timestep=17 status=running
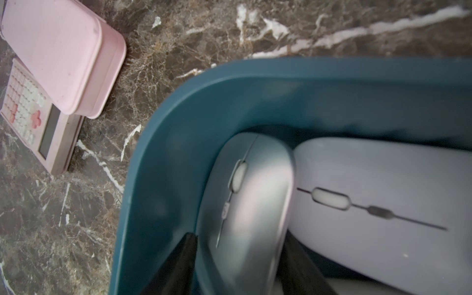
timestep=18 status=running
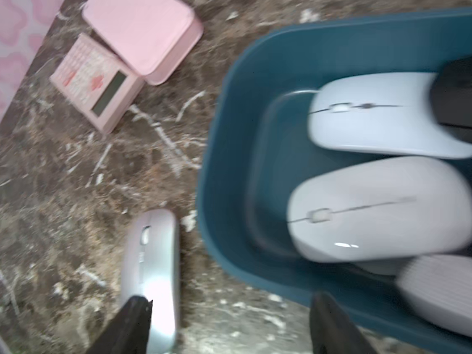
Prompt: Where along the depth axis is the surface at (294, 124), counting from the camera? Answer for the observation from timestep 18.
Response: Around 9.7 inches

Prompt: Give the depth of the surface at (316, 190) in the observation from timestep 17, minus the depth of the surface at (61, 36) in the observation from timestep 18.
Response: -14.4 inches

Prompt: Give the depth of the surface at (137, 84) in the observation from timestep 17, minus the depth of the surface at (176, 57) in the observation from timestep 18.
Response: -5.8 inches

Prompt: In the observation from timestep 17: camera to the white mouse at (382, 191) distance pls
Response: Around 2.6 inches

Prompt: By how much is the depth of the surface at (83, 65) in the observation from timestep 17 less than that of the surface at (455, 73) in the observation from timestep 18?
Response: 1.2 inches

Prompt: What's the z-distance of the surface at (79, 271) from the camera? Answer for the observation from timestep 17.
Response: Around 7.4 inches

